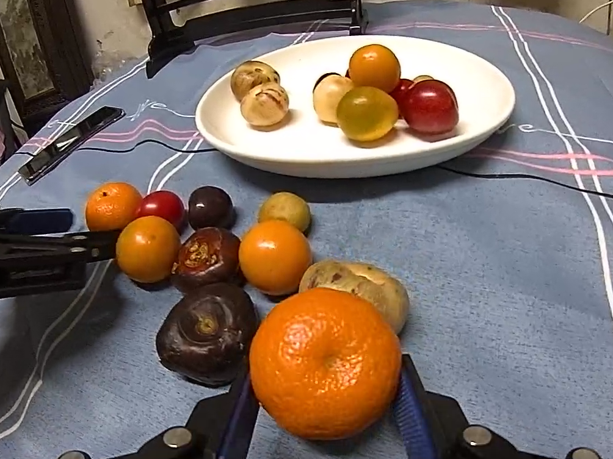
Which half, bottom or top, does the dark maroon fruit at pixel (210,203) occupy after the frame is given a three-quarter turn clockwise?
Bottom.

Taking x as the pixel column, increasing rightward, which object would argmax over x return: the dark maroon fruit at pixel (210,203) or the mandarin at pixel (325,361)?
The mandarin.

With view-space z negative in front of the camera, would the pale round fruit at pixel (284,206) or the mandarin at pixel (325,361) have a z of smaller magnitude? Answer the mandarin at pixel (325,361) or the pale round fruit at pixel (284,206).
The mandarin.

